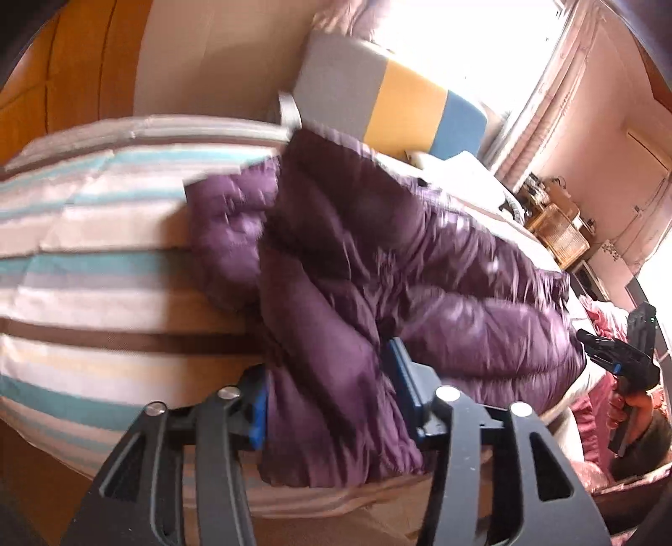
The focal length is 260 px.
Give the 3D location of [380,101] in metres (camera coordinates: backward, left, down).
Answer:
(-0.966, -0.206, -0.818)

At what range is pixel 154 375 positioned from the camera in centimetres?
12.0

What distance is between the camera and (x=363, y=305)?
12.8 centimetres

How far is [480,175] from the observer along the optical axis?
0.97m

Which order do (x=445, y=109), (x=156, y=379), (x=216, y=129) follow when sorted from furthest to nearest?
(x=445, y=109), (x=216, y=129), (x=156, y=379)

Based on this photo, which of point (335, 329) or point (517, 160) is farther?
point (517, 160)

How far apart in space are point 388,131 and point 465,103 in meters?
0.53

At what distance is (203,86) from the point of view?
964 millimetres

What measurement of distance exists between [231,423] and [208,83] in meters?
1.56

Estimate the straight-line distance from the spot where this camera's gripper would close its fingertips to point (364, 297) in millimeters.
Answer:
30

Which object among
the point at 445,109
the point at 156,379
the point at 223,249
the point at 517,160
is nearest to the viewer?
the point at 156,379

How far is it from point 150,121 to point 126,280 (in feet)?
1.33

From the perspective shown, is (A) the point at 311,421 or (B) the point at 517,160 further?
(B) the point at 517,160

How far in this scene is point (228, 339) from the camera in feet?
0.51

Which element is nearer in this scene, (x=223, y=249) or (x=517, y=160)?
(x=223, y=249)

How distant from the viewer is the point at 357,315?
0.12 metres

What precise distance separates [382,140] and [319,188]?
3.881 ft

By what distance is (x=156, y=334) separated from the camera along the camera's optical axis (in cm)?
13.7

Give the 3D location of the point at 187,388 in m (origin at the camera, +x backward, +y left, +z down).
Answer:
(-0.125, 0.087, 0.064)

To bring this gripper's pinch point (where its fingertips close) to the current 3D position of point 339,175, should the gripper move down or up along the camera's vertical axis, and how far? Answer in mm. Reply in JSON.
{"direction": "up", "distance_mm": 84}

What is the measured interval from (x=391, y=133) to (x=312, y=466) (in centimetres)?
129.3

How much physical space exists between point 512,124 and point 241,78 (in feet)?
5.70

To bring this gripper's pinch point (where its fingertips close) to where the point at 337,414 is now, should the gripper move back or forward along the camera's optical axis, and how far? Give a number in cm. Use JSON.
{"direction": "back", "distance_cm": 3.1}

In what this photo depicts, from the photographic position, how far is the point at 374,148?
3.654 feet

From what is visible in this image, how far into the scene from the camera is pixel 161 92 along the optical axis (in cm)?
90.3

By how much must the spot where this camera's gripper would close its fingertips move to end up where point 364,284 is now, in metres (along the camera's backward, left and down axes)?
(-0.005, -0.015, -0.032)

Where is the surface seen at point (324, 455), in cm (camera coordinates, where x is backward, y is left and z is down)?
(-9.2, 0.5, 7.4)
